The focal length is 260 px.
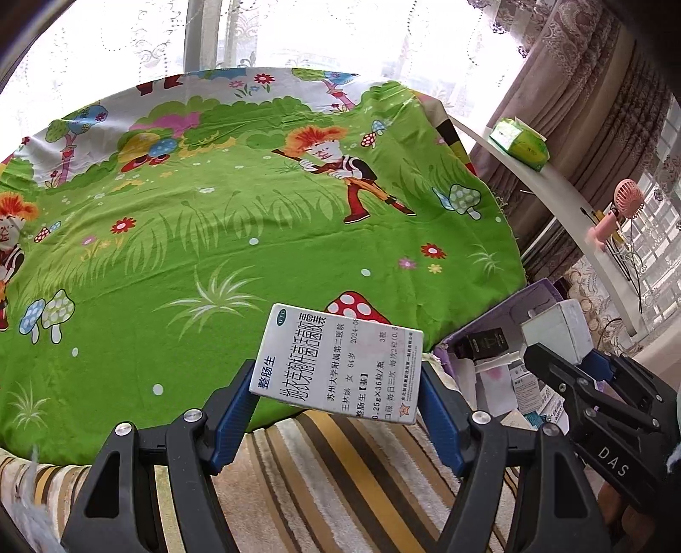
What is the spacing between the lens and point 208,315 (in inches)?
8.36

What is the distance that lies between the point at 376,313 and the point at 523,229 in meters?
1.229

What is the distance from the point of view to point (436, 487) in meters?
0.103

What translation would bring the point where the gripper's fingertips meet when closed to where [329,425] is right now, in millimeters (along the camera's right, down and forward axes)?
(-4, 44, 13)

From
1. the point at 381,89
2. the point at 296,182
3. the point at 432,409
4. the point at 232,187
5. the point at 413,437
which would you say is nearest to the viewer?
the point at 432,409

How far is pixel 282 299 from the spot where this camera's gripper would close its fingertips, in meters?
0.121

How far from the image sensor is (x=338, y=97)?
1.508 ft

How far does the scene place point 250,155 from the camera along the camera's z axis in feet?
1.215

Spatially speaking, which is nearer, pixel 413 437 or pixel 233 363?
pixel 413 437

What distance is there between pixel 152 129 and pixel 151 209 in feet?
0.758

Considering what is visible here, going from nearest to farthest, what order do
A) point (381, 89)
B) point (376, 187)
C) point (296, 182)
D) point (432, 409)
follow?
point (432, 409) → point (296, 182) → point (376, 187) → point (381, 89)

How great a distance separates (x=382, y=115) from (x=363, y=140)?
7.1cm

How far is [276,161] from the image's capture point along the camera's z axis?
1.221 feet

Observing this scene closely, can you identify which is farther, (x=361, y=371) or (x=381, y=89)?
(x=381, y=89)

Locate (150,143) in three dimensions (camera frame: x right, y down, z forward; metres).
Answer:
(-0.337, -0.274, 0.329)

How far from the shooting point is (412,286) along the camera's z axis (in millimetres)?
272

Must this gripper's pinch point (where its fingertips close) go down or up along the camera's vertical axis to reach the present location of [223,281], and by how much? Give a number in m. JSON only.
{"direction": "up", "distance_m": 0.047}

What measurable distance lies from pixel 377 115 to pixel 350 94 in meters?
0.133

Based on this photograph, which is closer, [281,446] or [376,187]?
[281,446]

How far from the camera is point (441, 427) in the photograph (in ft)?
0.255

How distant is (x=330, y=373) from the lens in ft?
0.322

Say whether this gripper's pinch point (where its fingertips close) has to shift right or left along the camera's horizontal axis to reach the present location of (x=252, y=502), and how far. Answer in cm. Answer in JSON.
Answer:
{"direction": "left", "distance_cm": 4.1}

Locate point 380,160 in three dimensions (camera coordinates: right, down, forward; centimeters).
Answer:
(7.4, -22.2, 39.1)

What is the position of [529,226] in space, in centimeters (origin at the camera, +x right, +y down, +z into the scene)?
(95.1, -33.4, 99.8)

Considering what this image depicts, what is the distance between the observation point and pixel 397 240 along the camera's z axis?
31.5 cm

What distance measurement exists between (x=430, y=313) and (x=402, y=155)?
273 millimetres

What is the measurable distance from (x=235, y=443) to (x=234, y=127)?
503 mm
